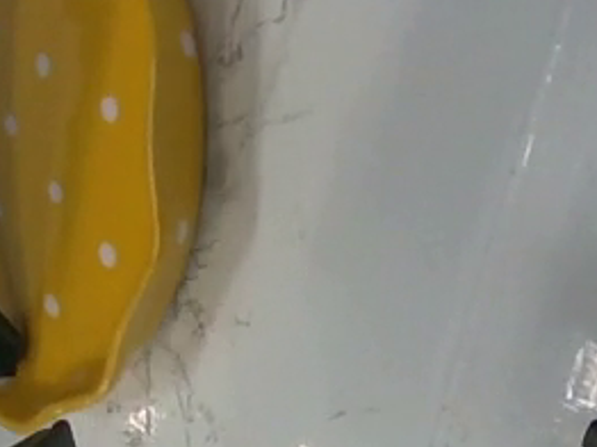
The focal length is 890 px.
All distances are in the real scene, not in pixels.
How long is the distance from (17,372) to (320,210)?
13.1 centimetres

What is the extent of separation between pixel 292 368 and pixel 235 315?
0.075 feet

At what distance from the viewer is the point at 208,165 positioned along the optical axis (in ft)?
0.774

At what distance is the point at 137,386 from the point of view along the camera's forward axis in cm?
27.1

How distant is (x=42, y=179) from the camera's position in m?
0.272

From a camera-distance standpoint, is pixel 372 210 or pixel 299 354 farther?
pixel 299 354

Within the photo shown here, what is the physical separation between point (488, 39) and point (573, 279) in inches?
1.94

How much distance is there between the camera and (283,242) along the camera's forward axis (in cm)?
22.1

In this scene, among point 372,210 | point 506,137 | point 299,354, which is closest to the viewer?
point 506,137

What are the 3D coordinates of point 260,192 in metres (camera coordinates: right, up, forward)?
(-0.009, 0.007, 0.224)

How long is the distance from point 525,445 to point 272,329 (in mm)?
74

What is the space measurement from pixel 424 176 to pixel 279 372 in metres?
0.069

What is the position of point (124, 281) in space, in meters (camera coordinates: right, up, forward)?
(-0.048, -0.017, 0.251)

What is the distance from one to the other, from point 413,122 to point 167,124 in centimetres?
6.1

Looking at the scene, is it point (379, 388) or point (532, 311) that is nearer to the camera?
point (532, 311)

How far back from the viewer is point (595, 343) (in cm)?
16.8

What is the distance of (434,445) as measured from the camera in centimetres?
19.7

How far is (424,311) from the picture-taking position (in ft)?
0.638

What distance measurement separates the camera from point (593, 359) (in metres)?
0.169

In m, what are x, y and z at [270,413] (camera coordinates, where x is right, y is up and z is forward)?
(-0.008, -0.050, 0.233)

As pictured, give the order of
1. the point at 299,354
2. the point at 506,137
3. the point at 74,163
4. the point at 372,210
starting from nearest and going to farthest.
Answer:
the point at 506,137 < the point at 372,210 < the point at 299,354 < the point at 74,163

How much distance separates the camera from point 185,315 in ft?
0.824

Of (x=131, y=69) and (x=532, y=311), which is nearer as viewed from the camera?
(x=532, y=311)
